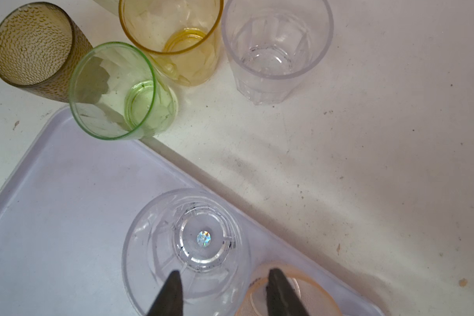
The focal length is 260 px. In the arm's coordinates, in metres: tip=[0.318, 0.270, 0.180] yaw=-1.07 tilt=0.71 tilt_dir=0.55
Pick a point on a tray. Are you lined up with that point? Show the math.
Tray: at (26, 304)
Going straight down, the gripper lands at: (232, 235)
Error right in the image ≈ -0.197 m
Error up in the image ≈ -0.061 m
Image right, in the arm's axes = (cos(yaw), sin(yaw)) = (cos(-1.07), sin(-1.07)) = (0.480, -0.877)
Image up, in the arm's axes = (-sin(yaw), cos(yaw)) = (0.877, 0.480)
Move = error right × image right + error up × image up = -0.197 × (0.480, -0.877) + (-0.061) × (0.877, 0.480) = (-0.148, 0.143) m
Goal = tip + move = (0.318, 0.270) + (-0.148, 0.143) = (0.170, 0.413) m
Distance to move = √((-0.148)² + 0.143²) = 0.206 m
Lined up (within 0.02 m)? 0.206 ≥ 0.02, so no
